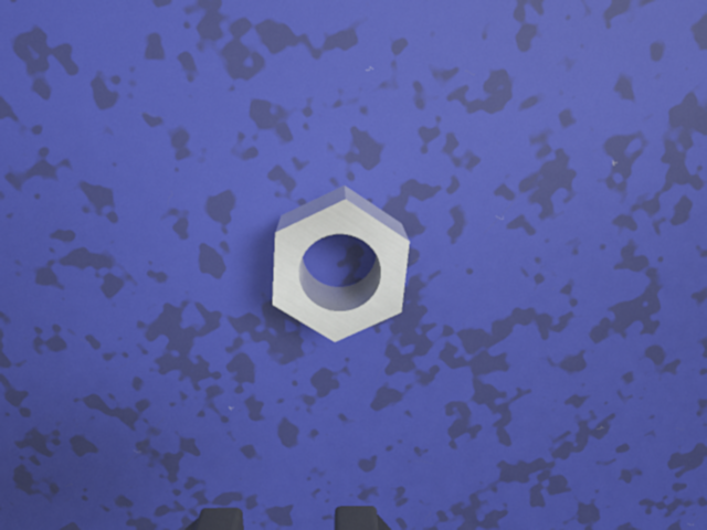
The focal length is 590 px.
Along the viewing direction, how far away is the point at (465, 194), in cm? About 19 cm.
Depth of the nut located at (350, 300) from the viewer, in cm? Approximately 18 cm.
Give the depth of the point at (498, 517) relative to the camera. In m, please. Somewhere near 0.23 m.
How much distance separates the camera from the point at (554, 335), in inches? Approximately 8 in.
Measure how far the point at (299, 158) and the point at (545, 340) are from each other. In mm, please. The distance is about 105 mm.
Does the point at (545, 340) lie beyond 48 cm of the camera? nope
